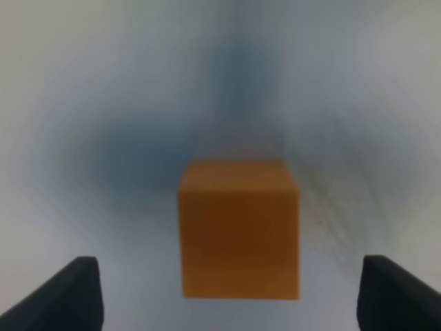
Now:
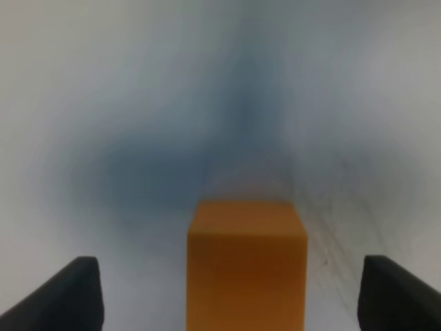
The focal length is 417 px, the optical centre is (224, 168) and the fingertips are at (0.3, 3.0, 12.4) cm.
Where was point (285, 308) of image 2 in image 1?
[279, 267]
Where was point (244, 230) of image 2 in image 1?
[234, 188]
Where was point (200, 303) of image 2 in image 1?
[192, 264]
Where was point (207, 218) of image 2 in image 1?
[197, 178]
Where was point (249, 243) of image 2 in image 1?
[240, 200]
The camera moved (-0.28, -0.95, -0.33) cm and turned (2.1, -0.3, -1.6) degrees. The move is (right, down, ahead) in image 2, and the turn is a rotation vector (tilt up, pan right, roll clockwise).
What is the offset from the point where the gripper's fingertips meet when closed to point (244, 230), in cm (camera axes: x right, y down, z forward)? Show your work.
Match in image 1: (234, 188)
Lens distortion: small
Corrected for the turn = (234, 188) rotated by (-2.1, 0.3, 1.6) degrees = (235, 204)
Parallax in y = 204 − 230 = -26 px
Pixels from centre = 204 − 168 = 36 px
Depth = (focal length × move down − pixels from centre × move ahead) ÷ parallax = (417 × (-0.95) − 36 × (-0.33)) ÷ (-26) = (-396.15 − (-11.88)) ÷ (-26) = -384.27 ÷ (-26) = 14.8 cm
Right of the camera = (x − centre x) × depth ÷ focal length = (244 − 224) × 14.8 ÷ 417 = 0.7 cm
Down from the camera = (y − centre y) × depth ÷ focal length = (230 − 168) × 14.8 ÷ 417 = 2.2 cm
Offset = (right, down, depth) − fingertips = (0.7, 2.2, 14.8) − (0.3, 3.0, 12.4) = (0.4, -0.8, 2.4) cm
Between the fingers? no
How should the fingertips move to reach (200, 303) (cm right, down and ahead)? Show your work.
Match in image 1: (192, 264)
Lens distortion: small
Corrected for the turn = (192, 264) rotated by (-2.1, 0.3, 1.6) degrees = (191, 279)
Parallax in y = 279 − 303 = -24 px
Pixels from centre = 279 − 168 = 111 px
Depth = (focal length × move down − pixels from centre × move ahead) ÷ parallax = (417 × (-0.95) − 111 × (-0.33)) ÷ (-24) = (-396.15 − (-36.63)) ÷ (-24) = -359.52 ÷ (-24) = 15.0 cm
Right of the camera = (x − centre x) × depth ÷ focal length = (200 − 224) × 15.0 ÷ 417 = -0.9 cm
Down from the camera = (y − centre y) × depth ÷ focal length = (303 − 168) × 15.0 ÷ 417 = 4.9 cm
Offset = (right, down, depth) − fingertips = (-0.9, 4.9, 15.0) − (0.3, 3.0, 12.4) = (-1.2, 1.9, 2.6) cm
Between the fingers? no
